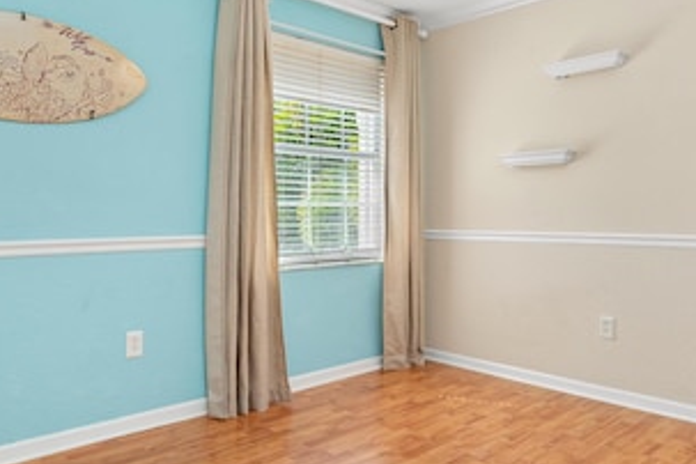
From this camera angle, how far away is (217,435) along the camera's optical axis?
3069 millimetres

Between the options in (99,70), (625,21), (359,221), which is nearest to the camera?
(99,70)

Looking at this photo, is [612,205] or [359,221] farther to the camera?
[359,221]

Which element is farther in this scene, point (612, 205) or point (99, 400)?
point (612, 205)

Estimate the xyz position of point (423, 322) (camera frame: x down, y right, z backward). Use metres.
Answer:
(0.65, 0.55, -4.52)

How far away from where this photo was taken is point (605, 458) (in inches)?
110

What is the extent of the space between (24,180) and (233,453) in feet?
5.02

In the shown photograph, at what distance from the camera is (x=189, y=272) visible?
331cm

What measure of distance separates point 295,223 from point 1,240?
1677 mm

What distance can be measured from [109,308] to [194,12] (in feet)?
5.23

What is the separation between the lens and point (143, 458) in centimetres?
278

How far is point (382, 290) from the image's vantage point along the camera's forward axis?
4322 millimetres

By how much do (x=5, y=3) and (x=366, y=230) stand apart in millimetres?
2502

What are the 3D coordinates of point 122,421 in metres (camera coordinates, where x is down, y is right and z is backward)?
(0.92, -1.10, -3.05)

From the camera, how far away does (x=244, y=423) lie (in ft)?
10.6

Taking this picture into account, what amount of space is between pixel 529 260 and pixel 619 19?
59.7 inches

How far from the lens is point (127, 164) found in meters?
3.05

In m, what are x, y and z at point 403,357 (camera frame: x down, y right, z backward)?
(0.86, 0.38, -4.32)

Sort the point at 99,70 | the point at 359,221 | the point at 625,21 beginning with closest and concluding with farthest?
1. the point at 99,70
2. the point at 625,21
3. the point at 359,221

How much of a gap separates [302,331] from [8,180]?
1.88m

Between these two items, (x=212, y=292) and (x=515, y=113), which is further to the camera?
(x=515, y=113)

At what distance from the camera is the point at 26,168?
2.73 m

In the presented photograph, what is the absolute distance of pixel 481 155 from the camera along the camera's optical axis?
423 centimetres
